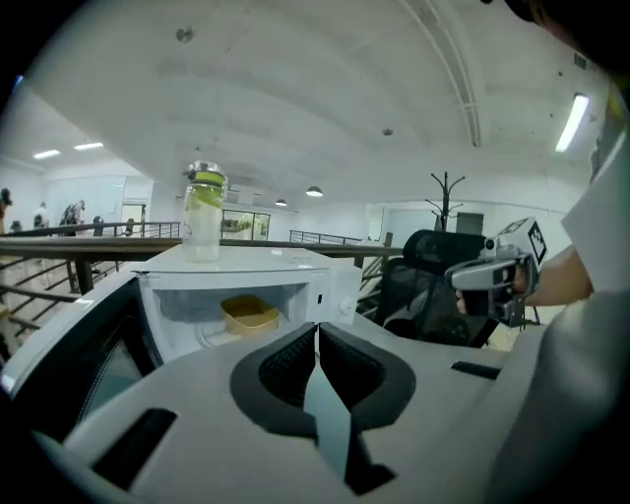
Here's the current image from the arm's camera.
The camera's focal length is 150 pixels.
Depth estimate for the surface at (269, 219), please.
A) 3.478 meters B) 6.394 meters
B
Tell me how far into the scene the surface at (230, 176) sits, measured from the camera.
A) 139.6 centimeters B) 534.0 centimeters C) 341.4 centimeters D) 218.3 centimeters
B
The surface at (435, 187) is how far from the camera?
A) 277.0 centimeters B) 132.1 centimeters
A
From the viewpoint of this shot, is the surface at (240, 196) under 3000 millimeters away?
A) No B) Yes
A
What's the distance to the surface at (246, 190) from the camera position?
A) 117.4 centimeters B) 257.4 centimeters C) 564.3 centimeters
C
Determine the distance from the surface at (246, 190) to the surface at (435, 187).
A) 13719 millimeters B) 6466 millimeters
B
